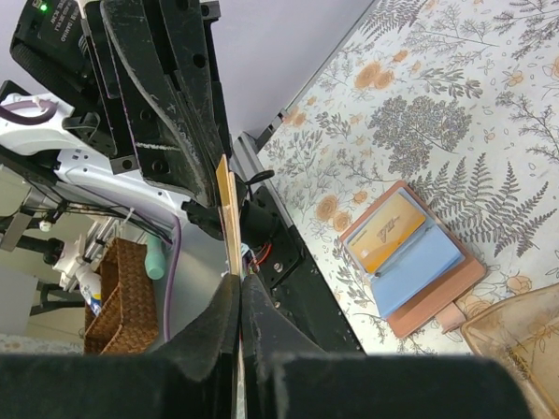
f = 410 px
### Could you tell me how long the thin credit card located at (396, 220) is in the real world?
around 3.3 in

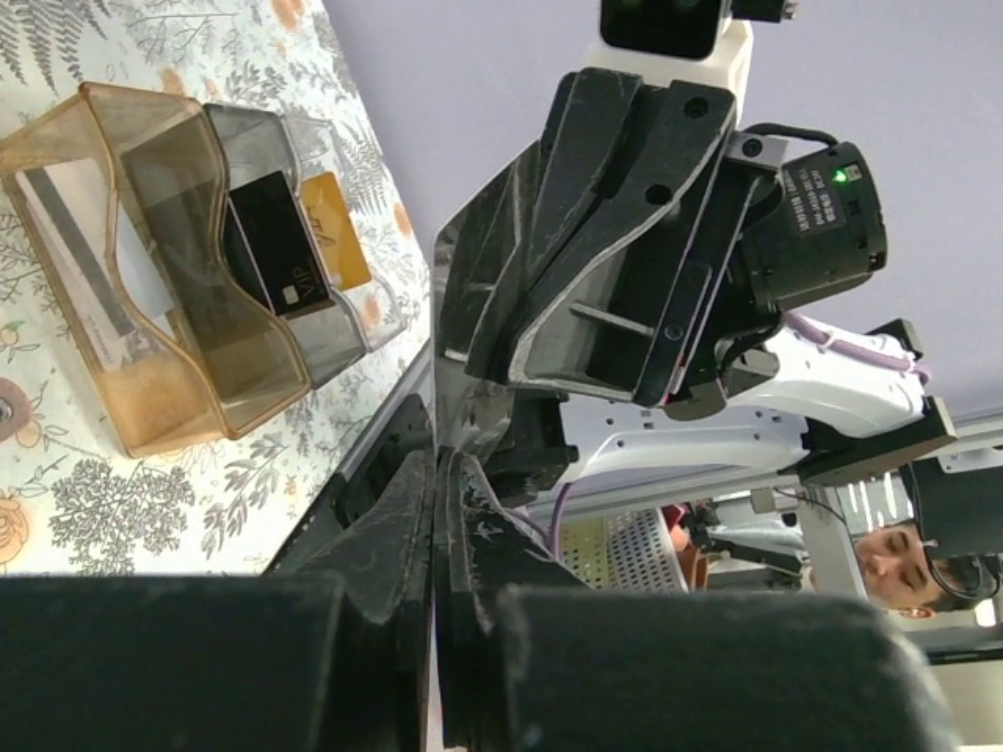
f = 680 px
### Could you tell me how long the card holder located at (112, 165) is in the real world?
around 6.2 in

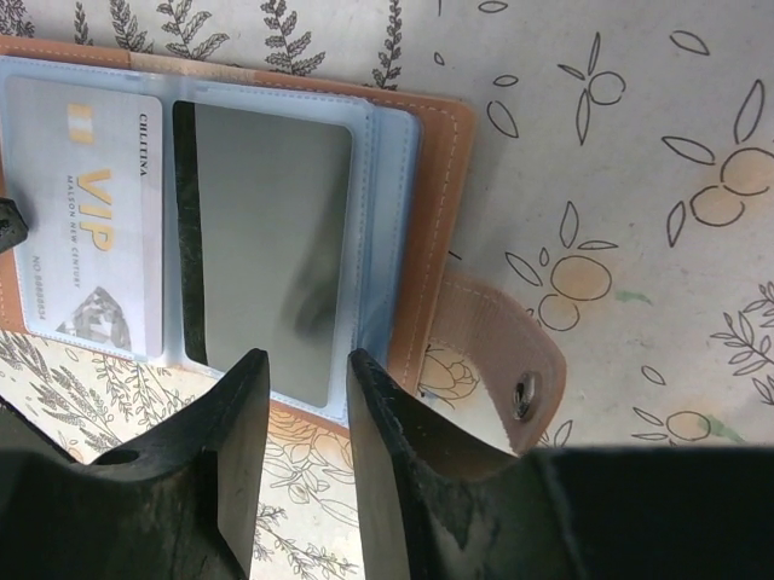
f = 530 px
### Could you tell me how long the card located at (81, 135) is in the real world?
around 3.5 in

